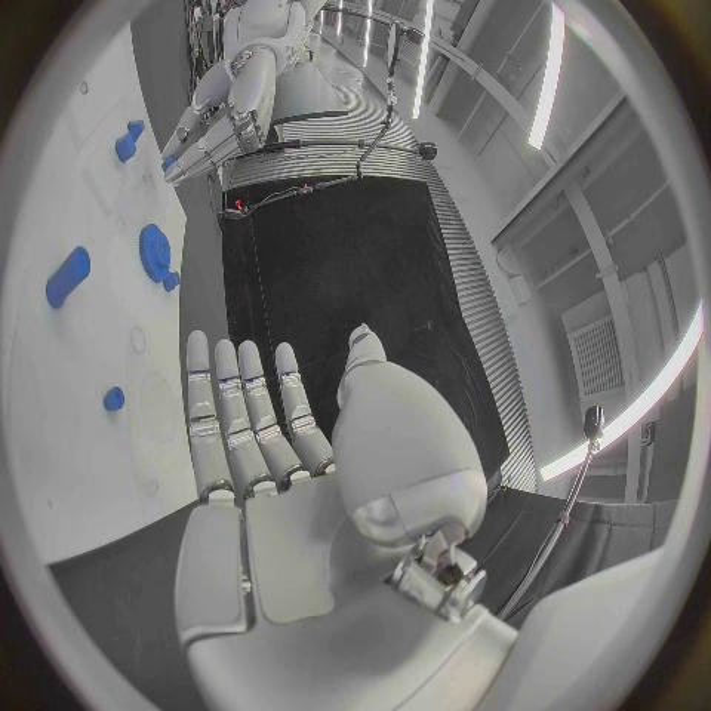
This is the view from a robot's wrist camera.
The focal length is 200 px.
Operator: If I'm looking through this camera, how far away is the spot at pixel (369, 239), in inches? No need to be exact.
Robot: 44 inches
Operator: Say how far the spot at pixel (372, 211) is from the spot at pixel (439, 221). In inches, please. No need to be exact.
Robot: 26 inches
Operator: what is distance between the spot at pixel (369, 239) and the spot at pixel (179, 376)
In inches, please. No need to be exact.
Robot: 44 inches
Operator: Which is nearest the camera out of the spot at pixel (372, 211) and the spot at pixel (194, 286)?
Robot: the spot at pixel (194, 286)
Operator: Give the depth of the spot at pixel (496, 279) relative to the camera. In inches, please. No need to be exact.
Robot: 60 inches
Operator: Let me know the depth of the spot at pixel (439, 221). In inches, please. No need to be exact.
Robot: 55 inches
